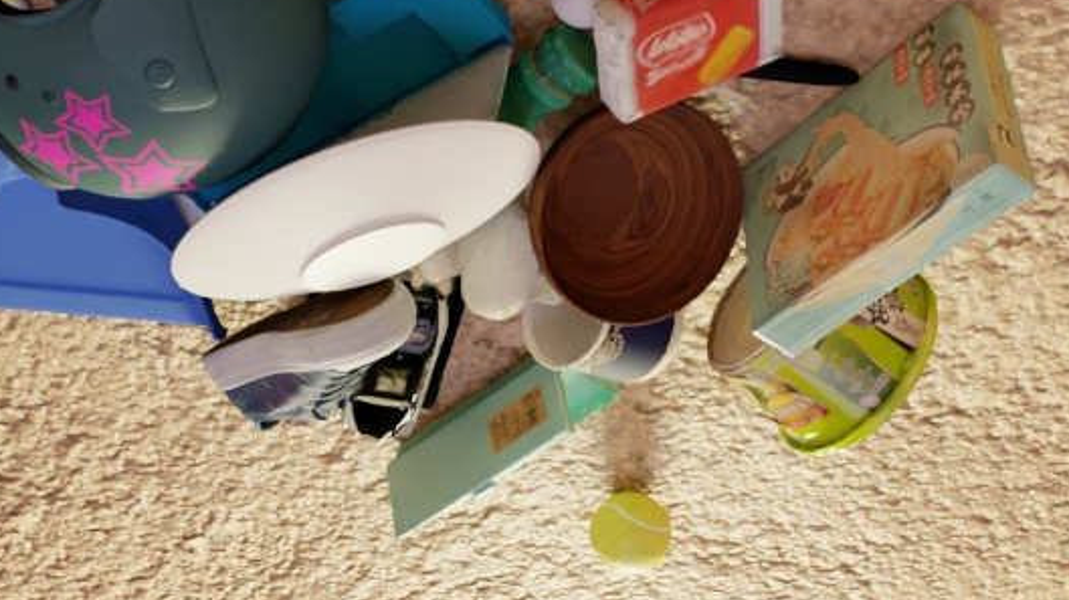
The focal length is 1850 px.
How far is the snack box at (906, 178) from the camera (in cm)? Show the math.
Endpoints: (745, 272), (1012, 88)
Physical span ≈ 19.7 cm
Span in the image = sqrt((1012 - 745)^2 + (272 - 88)^2) = 324 px
Distance from the camera = focal length * physical span / span in the image = 1850 * 19.7 / 324 = 112.5 cm
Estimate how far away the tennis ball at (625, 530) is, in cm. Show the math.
Endpoints: (589, 530), (671, 530)
Physical span ≈ 6.5 cm
Span in the image = 671 - 589 = 82 px
Distance from the camera = focal length * physical span / span in the image = 1850 * 6.5 / 82 = 146.6 cm
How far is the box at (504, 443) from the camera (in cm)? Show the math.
Endpoints: (394, 532), (613, 387)
Physical span ≈ 19.6 cm
Span in the image = sqrt((613 - 394)^2 + (532 - 387)^2) = 263 px
Distance from the camera = focal length * physical span / span in the image = 1850 * 19.6 / 263 = 137.9 cm
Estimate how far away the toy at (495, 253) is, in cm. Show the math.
Endpoints: (413, 280), (530, 233)
Physical span ≈ 8.4 cm
Span in the image = sqrt((530 - 413)^2 + (280 - 233)^2) = 126 px
Distance from the camera = focal length * physical span / span in the image = 1850 * 8.4 / 126 = 123.3 cm
